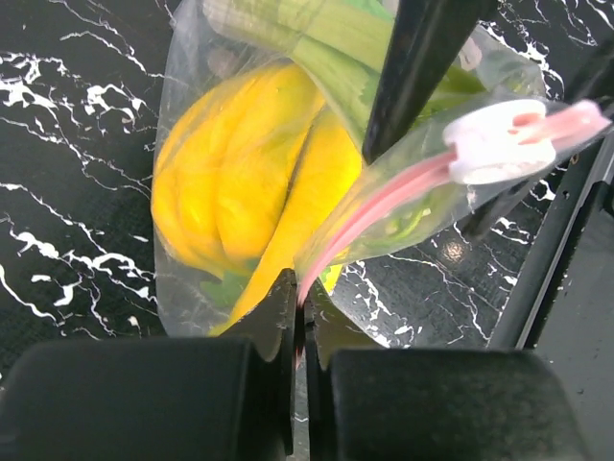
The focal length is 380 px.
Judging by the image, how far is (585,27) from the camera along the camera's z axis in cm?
44.3

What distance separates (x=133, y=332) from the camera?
0.867ft

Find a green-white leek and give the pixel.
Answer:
[317, 29]

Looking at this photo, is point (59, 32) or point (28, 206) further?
point (59, 32)

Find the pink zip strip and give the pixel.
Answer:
(384, 197)

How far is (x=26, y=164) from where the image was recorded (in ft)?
0.875

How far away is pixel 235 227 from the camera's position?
19.9 centimetres

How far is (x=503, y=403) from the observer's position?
3.1 centimetres

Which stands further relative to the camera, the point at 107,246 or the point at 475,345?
the point at 475,345

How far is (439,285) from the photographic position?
33.2cm

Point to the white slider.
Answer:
[494,139]

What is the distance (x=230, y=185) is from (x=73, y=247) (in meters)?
0.145

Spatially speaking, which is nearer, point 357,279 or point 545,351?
point 357,279

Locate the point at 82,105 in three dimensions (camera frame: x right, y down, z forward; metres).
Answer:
(-0.174, -0.099, 0.284)

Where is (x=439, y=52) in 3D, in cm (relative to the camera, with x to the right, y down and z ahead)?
(3.4, -4.7, 9.7)

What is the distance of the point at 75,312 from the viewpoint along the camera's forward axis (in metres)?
0.257

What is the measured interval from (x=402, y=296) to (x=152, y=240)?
208mm

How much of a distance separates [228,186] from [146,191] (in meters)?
0.115

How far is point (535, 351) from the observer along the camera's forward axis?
34.3 centimetres
